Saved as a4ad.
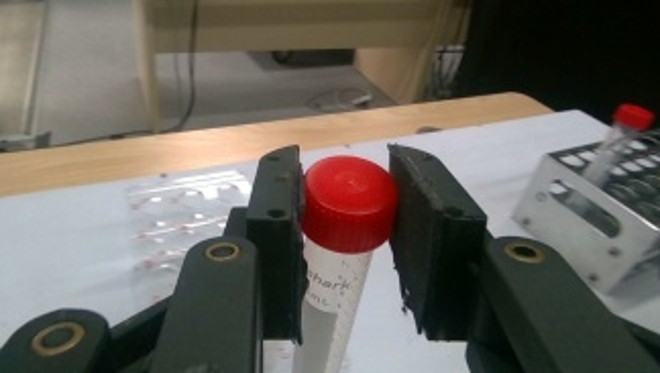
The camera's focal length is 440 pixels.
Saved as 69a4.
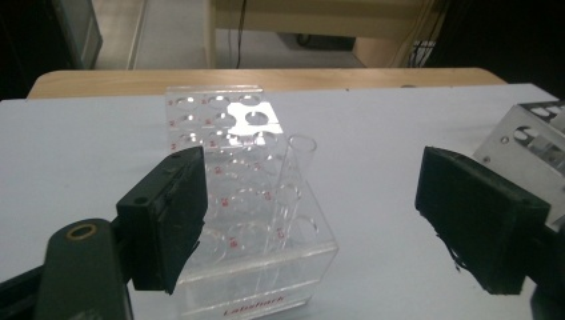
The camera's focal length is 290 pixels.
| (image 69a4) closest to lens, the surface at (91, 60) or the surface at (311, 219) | the surface at (311, 219) |
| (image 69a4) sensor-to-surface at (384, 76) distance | 0.517 metres |
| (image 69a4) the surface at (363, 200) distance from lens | 0.266 metres |
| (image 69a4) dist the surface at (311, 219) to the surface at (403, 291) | 0.108 metres |
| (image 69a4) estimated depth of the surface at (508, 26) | 1.132 metres |
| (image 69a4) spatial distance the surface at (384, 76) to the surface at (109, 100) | 0.433 metres |
